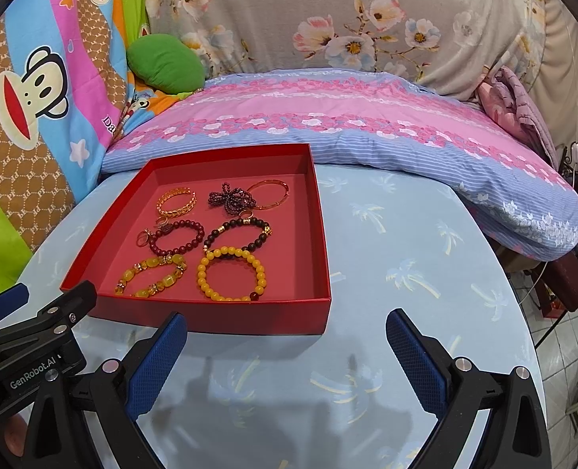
Can you tell how far pixel [158, 405] is from the camera? [inches] No need to be exact. Don't use digits.
Answer:
Five inches
Estimate depth: pixel [171, 145]. [inches] No need to be exact. Don't use digits.
Answer:
Fifteen inches
How far from the camera would you say pixel [282, 223] is? [inches] No need to be exact. Don't use digits.
Answer:
Eleven inches
Is pixel [154, 135] less than 7 inches from the camera?
Answer:
No
For the log: distance between pixel [158, 110] and pixel [152, 231]? [inches] No need to be exact. Don't use digits.
Answer:
Twenty-two inches
